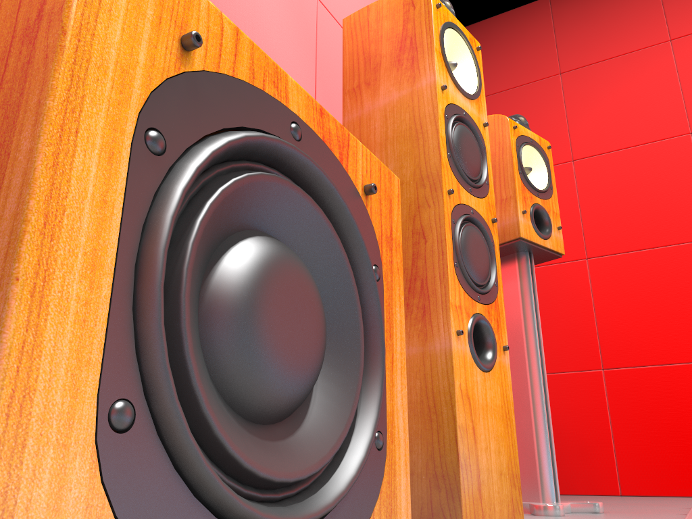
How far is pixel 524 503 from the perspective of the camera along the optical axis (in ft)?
4.49

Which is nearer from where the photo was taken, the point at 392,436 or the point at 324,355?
the point at 324,355

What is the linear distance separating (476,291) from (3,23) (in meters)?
0.86

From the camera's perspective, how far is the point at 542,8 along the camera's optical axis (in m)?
3.21

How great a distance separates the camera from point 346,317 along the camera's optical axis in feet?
1.49

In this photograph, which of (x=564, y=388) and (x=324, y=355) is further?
(x=564, y=388)

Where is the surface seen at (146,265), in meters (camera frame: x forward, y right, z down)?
(0.28, -0.09, 0.00)

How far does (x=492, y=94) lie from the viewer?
3211mm

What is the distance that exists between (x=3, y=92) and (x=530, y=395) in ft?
4.57

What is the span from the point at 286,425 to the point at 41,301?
193 mm

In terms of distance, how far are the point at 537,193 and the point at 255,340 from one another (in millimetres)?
1403

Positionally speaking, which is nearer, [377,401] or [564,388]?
[377,401]

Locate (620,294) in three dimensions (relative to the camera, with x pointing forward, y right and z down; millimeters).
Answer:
(2595, 1190, 154)

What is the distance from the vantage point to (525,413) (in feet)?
4.79

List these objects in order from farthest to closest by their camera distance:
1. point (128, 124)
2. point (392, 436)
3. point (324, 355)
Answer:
1. point (392, 436)
2. point (324, 355)
3. point (128, 124)

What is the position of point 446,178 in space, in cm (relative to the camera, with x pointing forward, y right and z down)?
(105, 18, -14)

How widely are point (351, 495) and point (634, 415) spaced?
239cm

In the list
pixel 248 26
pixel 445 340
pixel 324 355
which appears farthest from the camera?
pixel 248 26

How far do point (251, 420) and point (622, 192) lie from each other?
2.73 meters

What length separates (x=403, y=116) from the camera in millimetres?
1139

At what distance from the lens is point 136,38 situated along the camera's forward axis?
30 centimetres

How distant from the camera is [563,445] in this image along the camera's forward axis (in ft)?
8.32

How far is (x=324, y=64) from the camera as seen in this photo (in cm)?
185
